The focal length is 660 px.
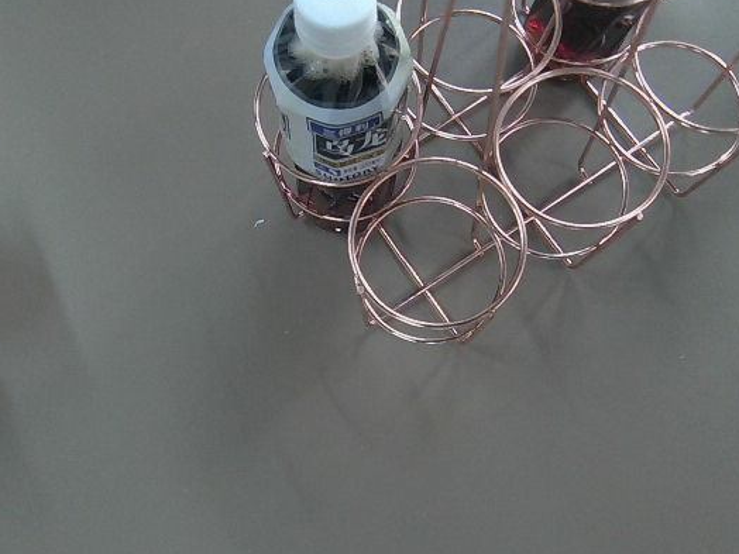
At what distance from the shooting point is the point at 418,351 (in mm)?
425

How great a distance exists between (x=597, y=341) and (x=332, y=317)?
17.2 centimetres

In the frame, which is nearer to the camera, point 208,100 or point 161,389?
point 161,389

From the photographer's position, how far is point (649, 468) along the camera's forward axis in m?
0.404

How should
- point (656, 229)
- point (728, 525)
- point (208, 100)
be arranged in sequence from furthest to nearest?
1. point (208, 100)
2. point (656, 229)
3. point (728, 525)

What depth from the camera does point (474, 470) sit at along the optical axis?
407mm

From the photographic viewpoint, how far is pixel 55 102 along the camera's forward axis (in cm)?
47.1

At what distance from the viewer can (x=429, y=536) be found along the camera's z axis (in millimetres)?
399

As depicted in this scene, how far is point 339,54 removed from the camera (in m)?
0.271

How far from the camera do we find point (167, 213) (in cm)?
45.1

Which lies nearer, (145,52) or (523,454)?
(523,454)

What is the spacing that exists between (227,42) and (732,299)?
1.270 feet

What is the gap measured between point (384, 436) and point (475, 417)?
59 mm

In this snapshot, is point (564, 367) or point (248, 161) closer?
point (564, 367)

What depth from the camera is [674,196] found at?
17.46 inches

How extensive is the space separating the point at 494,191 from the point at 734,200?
159mm

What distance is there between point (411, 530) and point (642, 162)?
0.287 meters

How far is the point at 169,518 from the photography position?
0.406 metres

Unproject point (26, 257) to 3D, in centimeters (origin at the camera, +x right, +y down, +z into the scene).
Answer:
(-23.5, -1.3, 44.6)

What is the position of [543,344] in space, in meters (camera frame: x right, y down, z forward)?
(0.112, 0.044, 0.424)

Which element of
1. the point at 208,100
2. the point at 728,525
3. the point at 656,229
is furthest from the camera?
the point at 208,100

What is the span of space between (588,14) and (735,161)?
0.518 feet

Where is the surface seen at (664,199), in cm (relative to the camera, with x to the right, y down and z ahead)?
(19.7, -5.2, 44.3)
